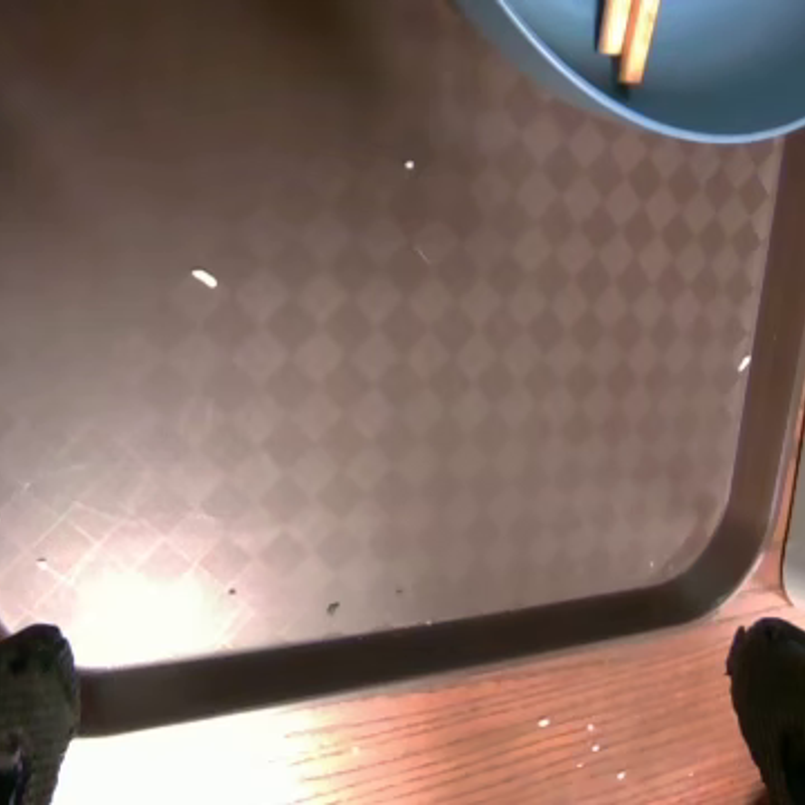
[request] Along the viewing direction, how far away is the light blue cup at pixel (759, 63), in m? Roughly is fine.
[reply] ~0.23 m
[request] does the brown tray at pixel (390, 461) fall within 0.26 m of gripper tips
[reply] yes
[request] Looking at the image, how far left or right of the fingertips is the light blue cup at pixel (759, 63), in m? Roughly is fine.
[reply] right 0.12 m
